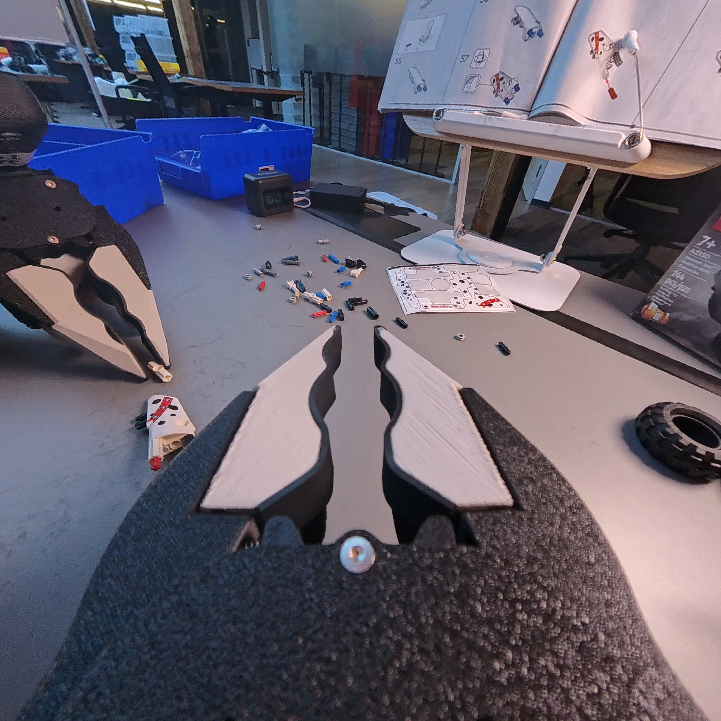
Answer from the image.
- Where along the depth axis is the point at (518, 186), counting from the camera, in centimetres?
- 176.2 centimetres
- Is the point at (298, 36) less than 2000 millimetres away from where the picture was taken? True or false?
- False
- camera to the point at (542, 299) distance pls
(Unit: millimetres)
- 374 millimetres
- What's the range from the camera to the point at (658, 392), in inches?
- 10.6 inches
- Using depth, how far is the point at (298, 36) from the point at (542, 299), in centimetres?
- 627.6 centimetres
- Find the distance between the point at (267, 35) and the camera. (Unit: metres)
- 4.842 metres
